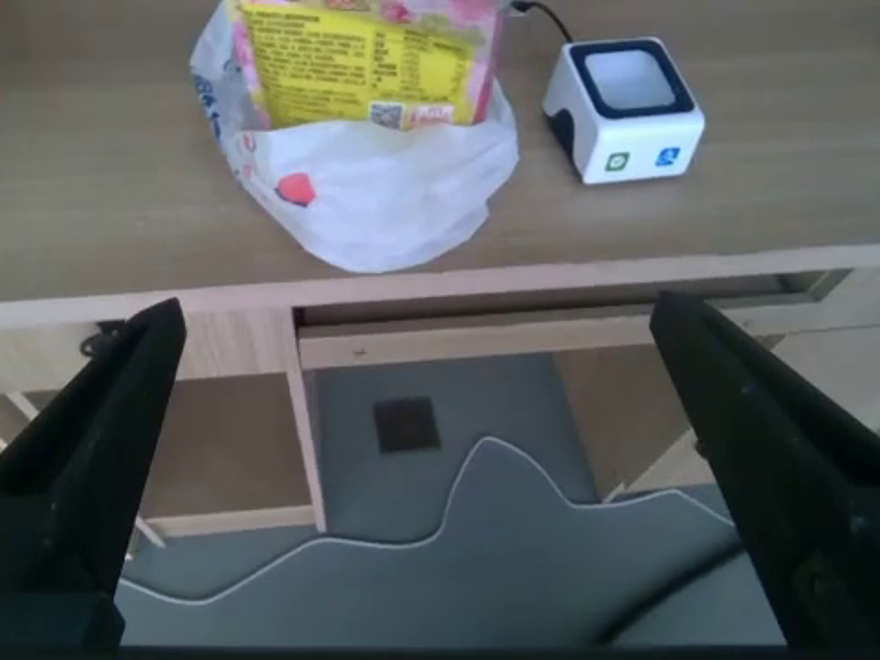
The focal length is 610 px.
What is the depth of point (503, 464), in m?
1.080
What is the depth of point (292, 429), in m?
0.982
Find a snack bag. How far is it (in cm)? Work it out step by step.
Position in the image: (382, 61)
Edge pixels: (241, 65), (492, 65)
Apparent size = 492 − 241 = 251 px
Physical size ≈ 16.7 cm
Distance = focal length × physical size / apparent size = 610 × 16.7 / 251 = 40.6 cm
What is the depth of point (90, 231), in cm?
47.0
